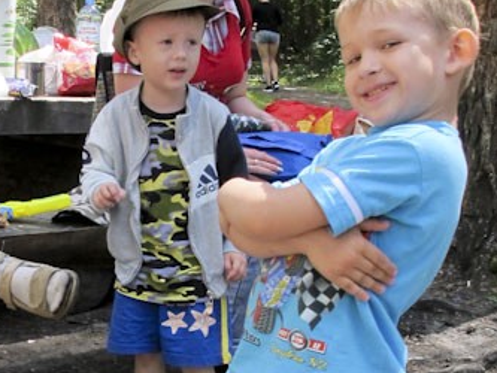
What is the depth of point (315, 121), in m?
4.29
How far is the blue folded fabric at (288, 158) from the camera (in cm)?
360.4
